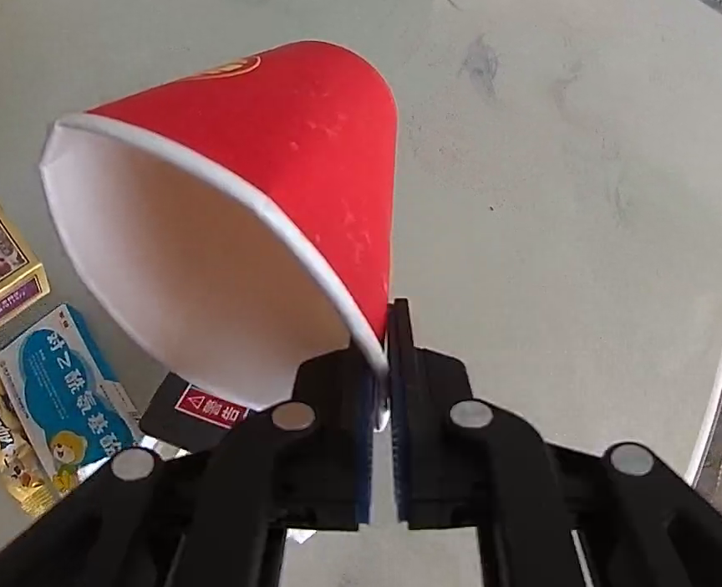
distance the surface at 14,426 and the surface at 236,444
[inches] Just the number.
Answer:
9.3
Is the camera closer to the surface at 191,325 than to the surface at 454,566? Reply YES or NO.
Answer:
YES
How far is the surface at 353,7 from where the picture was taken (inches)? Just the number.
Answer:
13.3
